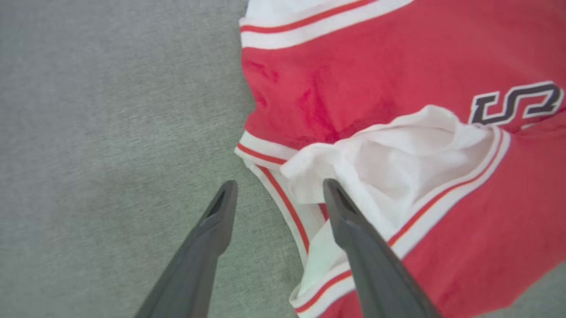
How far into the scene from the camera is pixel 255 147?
14.4 cm

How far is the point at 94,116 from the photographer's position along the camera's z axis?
0.525ft

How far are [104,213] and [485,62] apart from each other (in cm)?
29.7

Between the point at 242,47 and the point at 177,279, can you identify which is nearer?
the point at 177,279

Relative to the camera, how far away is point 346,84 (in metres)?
0.14

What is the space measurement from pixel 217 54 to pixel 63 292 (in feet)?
0.67

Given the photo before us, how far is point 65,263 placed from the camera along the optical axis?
14.4 centimetres

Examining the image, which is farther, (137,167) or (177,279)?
(137,167)

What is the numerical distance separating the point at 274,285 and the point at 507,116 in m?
0.21

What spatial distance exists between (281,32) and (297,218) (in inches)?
4.94

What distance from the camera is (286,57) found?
14.9cm

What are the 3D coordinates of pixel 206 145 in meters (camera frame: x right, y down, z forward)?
(-0.054, -0.004, 0.156)

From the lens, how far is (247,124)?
0.15 metres

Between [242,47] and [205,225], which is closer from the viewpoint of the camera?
[205,225]

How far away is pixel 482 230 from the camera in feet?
0.45

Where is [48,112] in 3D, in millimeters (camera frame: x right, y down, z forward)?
(-181, -30, 161)

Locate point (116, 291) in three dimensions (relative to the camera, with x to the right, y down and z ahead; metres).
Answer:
(-0.112, 0.096, 0.142)

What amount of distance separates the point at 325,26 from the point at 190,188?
0.15 metres

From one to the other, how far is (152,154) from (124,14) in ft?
0.39

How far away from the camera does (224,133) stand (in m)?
0.16

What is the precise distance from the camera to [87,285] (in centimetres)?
14.2
